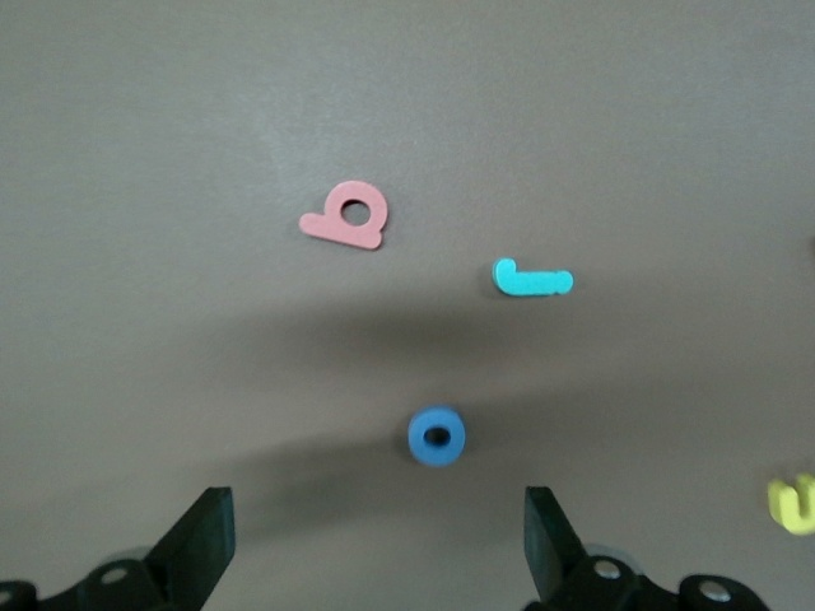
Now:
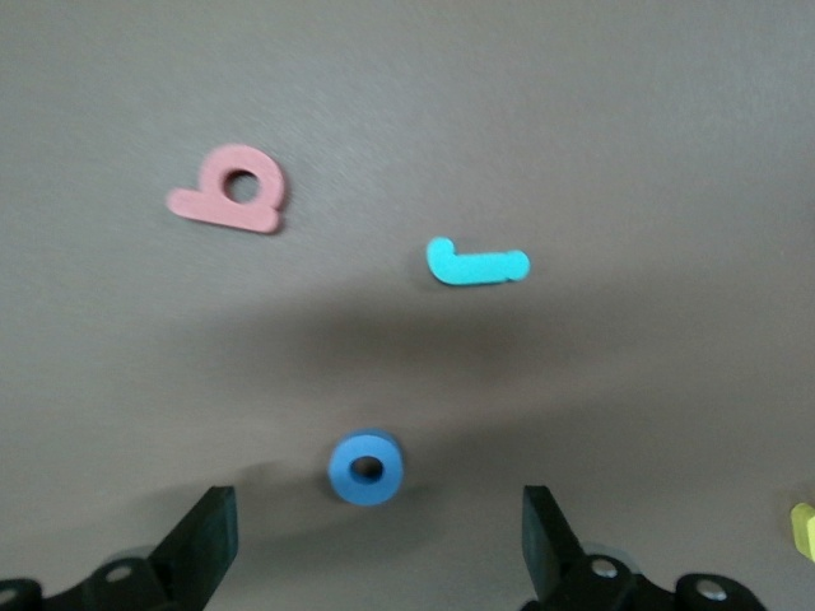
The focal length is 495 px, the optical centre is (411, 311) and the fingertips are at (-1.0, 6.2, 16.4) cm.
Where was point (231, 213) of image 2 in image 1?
[345, 232]
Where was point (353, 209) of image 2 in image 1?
[438, 232]
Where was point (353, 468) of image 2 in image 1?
[426, 435]
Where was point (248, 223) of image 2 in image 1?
[357, 240]
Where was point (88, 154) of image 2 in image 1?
[238, 183]
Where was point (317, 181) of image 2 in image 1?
[411, 210]
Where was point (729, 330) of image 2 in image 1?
[726, 332]
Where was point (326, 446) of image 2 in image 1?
[406, 417]
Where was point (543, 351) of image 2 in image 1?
[578, 349]
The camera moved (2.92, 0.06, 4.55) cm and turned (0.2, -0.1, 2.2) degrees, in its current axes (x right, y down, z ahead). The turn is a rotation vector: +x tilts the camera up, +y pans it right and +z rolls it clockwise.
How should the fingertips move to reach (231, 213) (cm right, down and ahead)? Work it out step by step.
Match in image 1: (345, 232)
Lens distortion: small
Corrected for the turn = (345, 232) rotated by (-0.2, 0.1, -2.2) degrees = (343, 236)
Shift in x = 343 − 231 = 112 px
Pixels from centre = 343 − 411 = -68 px
Depth = (focal length × move right − pixels from centre × move ahead) ÷ shift = (495 × 2.92 − (-68) × 4.55) ÷ 112 = (1445.4 − (-309.4)) ÷ 112 = 1754.8 ÷ 112 = 15.7 cm
Right of the camera = (x − centre x) × depth ÷ focal length = (231 − 411) × 15.7 ÷ 495 = -5.7 cm
Down from the camera = (y − centre y) × depth ÷ focal length = (213 − 311) × 15.7 ÷ 495 = -3.1 cm
From the fingertips = (right, down, depth) − fingertips = (-5.7, -3.1, 15.7) − (-1.0, 6.2, 16.4) = (-4.7, -9.3, -0.7) cm
Between the fingers? no
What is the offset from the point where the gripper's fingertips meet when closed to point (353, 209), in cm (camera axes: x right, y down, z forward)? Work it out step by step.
Match in image 1: (438, 232)
Lens distortion: small
Corrected for the turn = (438, 232) rotated by (-0.2, 0.1, -2.2) degrees = (436, 233)
Shift in x = 436 − 353 = 83 px
Pixels from centre = 436 − 411 = 25 px
Depth = (focal length × move right − pixels from centre × move ahead) ÷ shift = (495 × 2.92 − 25 × 4.55) ÷ 83 = (1445.4 − 113.75) ÷ 83 = 1331.65 ÷ 83 = 16.0 cm
Right of the camera = (x − centre x) × depth ÷ focal length = (353 − 411) × 16.0 ÷ 495 = -1.9 cm
Down from the camera = (y − centre y) × depth ÷ focal length = (209 − 311) × 16.0 ÷ 495 = -3.3 cm
From the fingertips = (right, down, depth) − fingertips = (-1.9, -3.3, 16.0) − (-1.0, 6.2, 16.4) = (-0.9, -9.5, -0.4) cm
Between the fingers? no
